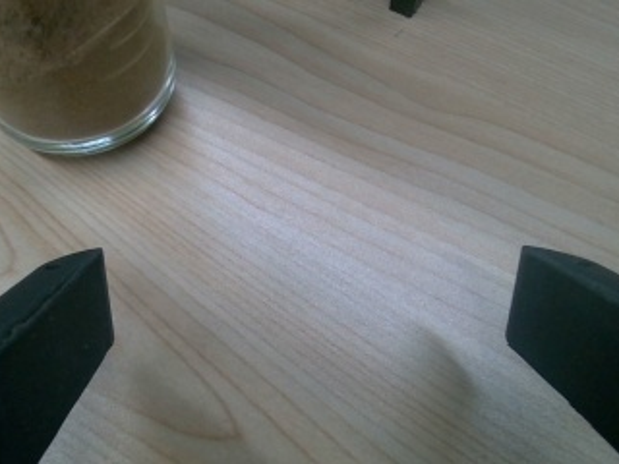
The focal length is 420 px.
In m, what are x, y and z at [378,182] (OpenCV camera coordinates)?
(0.016, -0.012, 0.105)

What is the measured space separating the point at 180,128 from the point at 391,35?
0.071m

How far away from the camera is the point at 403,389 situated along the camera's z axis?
0.084 meters

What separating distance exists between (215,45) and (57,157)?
0.055 metres

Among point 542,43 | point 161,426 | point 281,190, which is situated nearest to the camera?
point 161,426

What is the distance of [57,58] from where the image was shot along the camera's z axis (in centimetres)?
7.3

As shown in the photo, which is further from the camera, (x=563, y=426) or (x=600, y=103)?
(x=600, y=103)

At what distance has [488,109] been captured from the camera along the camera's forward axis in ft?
0.394

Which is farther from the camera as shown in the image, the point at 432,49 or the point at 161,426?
the point at 432,49

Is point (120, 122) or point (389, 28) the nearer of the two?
point (120, 122)

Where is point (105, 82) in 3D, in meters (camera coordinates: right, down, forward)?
(-0.041, -0.030, 0.081)

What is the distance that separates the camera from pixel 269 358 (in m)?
0.083

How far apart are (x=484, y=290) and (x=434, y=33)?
0.082 m

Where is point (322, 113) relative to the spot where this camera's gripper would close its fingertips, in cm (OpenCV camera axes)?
(0.6, -3.8, 0.1)

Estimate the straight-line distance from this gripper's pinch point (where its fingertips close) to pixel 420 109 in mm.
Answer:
52

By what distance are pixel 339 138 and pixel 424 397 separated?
6.4cm

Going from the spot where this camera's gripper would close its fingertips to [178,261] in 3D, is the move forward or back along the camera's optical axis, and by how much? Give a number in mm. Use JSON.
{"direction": "back", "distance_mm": 22}

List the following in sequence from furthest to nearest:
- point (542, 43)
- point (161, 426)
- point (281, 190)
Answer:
point (542, 43), point (281, 190), point (161, 426)

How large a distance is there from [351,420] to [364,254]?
35 millimetres

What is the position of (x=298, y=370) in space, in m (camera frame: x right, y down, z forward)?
(-0.002, 0.027, 0.083)

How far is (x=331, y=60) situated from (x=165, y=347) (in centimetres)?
9.1

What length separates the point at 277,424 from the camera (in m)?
0.078

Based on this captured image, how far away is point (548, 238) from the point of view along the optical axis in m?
0.103

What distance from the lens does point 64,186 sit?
0.313ft

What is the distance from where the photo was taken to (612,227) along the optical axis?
4.21 inches

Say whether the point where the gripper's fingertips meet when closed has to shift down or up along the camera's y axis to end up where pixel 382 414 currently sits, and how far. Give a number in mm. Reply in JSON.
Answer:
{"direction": "down", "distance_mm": 28}

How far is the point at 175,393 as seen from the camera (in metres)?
0.078
